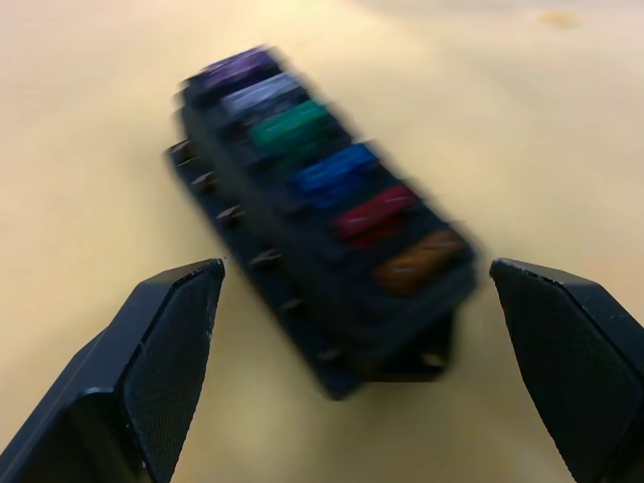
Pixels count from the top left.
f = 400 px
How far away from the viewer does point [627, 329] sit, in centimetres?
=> 6.3 centimetres
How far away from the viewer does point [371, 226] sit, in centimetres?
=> 9.6 centimetres
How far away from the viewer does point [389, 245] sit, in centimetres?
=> 9.4 centimetres
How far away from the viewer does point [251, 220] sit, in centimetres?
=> 11.1 centimetres
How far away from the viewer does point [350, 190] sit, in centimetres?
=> 10.2 centimetres
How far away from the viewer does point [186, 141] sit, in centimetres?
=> 13.1 centimetres
